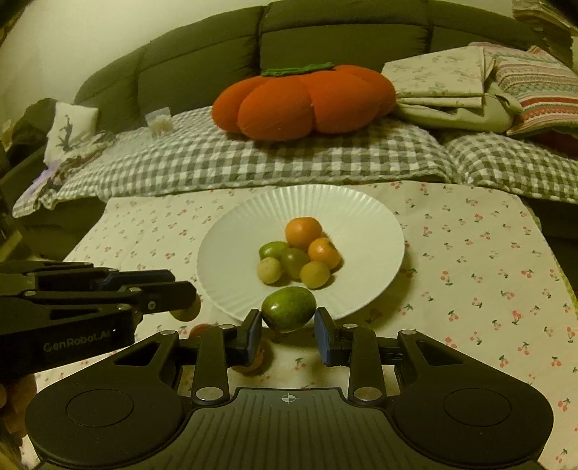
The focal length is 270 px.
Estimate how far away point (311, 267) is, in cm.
24.6
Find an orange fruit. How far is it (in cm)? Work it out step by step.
Location: (302, 230)
Opposite edges: (289, 244), (315, 219)
Size in the image = sqrt((315 - 289)**2 + (244 - 219)**2) = 36 px
Actual size ~ 3.9 cm
Depth = focal length * actual size / size in the image = 270 * 3.9 / 36 = 29.2 cm
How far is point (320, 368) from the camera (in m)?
0.203
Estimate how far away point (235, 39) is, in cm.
74.4
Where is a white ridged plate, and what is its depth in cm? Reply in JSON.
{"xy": [360, 226], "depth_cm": 29.1}
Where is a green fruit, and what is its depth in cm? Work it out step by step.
Location: (289, 307)
Opposite edges: (281, 288), (297, 329)
Size in the image = sqrt((297 - 281)**2 + (329 - 288)**2) = 44 px
Actual size ~ 2.3 cm
Depth = focal length * actual size / size in the image = 270 * 2.3 / 44 = 14.1 cm
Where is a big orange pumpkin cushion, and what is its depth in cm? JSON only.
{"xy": [340, 98], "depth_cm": 36.5}
